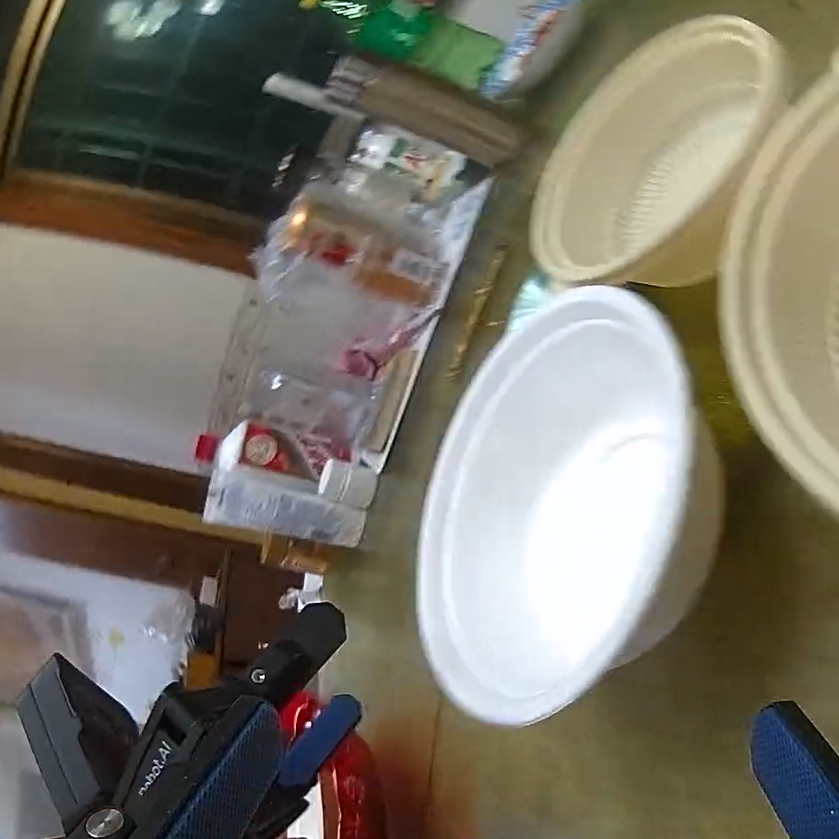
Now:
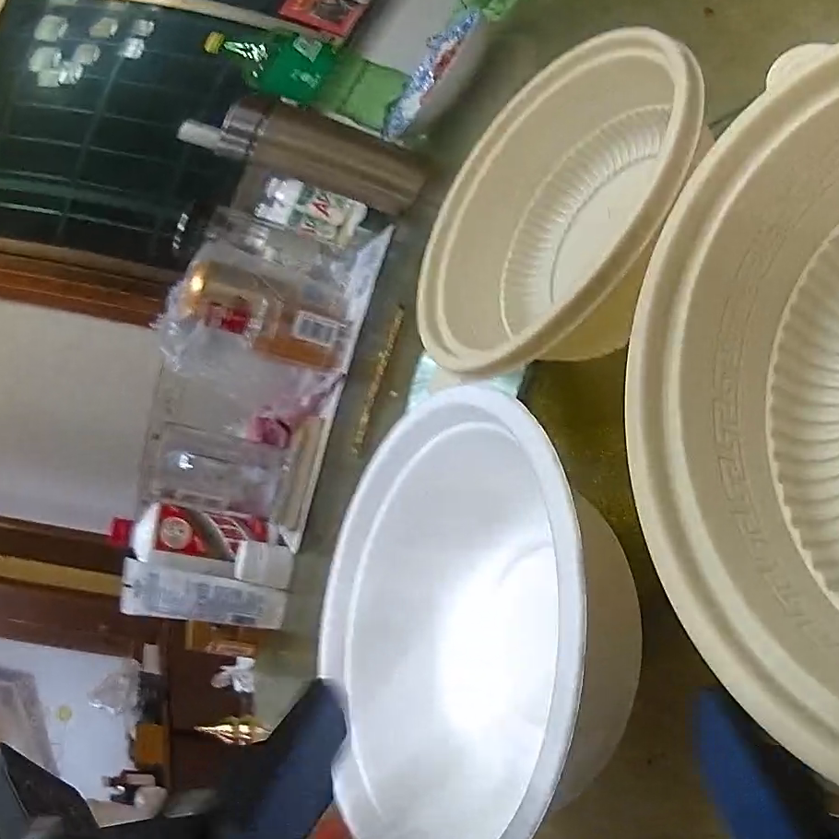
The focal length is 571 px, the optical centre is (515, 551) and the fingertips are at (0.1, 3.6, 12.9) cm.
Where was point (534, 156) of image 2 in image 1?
[638, 115]
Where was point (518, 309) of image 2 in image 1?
[623, 235]
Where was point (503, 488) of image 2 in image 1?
[615, 378]
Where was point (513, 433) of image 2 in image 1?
[632, 325]
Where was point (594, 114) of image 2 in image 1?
[692, 86]
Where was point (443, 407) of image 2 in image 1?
[565, 306]
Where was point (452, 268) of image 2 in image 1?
[564, 202]
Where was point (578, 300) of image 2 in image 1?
[673, 233]
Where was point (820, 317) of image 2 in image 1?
out of view
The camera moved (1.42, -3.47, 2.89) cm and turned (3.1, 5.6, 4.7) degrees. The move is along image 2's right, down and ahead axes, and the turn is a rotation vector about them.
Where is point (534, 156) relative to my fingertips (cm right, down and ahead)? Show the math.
Same point in image 1: (638, 115)
Lens distortion: too large to triangulate
Estimated depth ~ 21.0 cm
Right of the camera ~ 0.8 cm
Down from the camera ~ -17.6 cm
Offset = (right, down, depth) - fingertips = (0.8, -17.6, 21.0) - (0.1, 3.6, 12.9) = (0.7, -21.2, 8.1) cm
Would the fingertips close on that exact spot? no
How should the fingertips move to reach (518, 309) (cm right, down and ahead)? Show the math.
Same point in image 1: (623, 235)
Lens distortion: too large to triangulate
Estimated depth ~ 22.6 cm
Right of the camera ~ 0.1 cm
Down from the camera ~ -10.2 cm
Offset = (right, down, depth) - fingertips = (0.1, -10.2, 22.6) - (0.1, 3.6, 12.9) = (0.0, -13.8, 9.7) cm
Would the fingertips close on that exact spot? no
